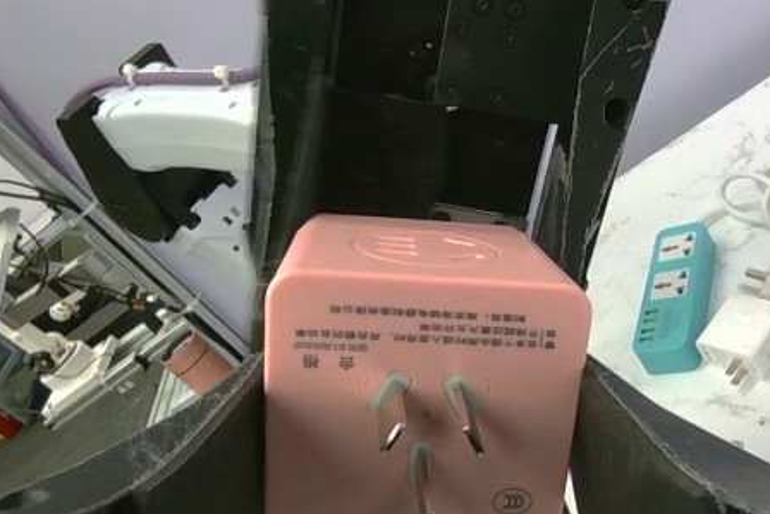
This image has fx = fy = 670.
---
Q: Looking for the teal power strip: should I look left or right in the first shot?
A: Right
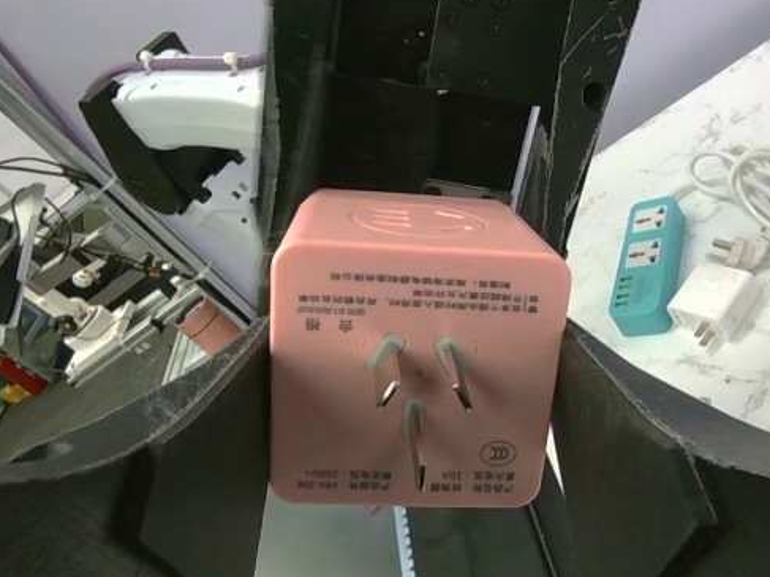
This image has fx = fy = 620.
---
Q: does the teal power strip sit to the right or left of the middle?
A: Right
